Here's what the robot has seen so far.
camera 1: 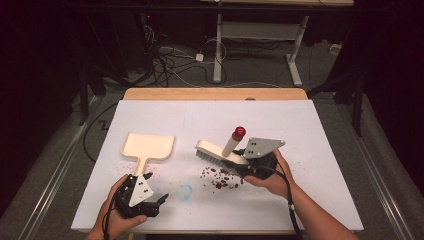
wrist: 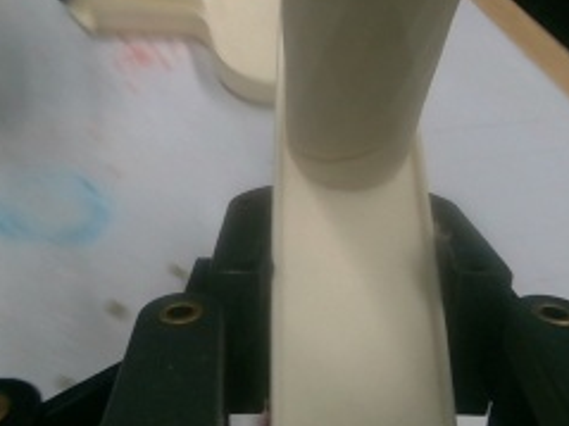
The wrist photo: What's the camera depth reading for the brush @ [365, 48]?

Its depth is about 7.6 cm.

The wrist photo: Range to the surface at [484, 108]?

That's 37.6 cm.

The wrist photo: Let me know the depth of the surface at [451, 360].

Its depth is about 7.9 cm.

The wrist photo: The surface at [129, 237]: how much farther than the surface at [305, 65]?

Estimated 15.6 cm.

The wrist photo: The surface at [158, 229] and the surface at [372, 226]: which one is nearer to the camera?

That would be the surface at [372, 226].

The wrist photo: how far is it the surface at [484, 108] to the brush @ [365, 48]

I get 33.3 cm.

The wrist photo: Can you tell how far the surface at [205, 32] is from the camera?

33.9 cm.

